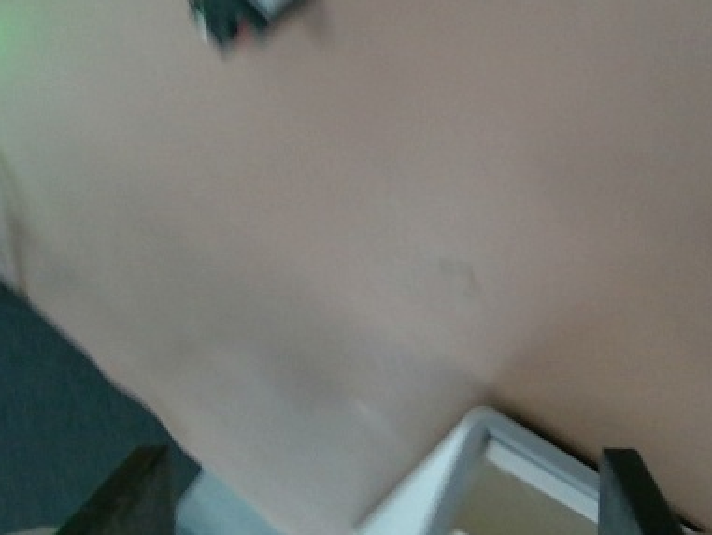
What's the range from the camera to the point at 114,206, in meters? 0.523m
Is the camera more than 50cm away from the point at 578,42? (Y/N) N
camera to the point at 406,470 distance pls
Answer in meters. 0.584m
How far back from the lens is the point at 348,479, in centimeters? 65.2cm
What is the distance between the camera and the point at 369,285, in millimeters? 434mm
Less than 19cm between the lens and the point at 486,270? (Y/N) N
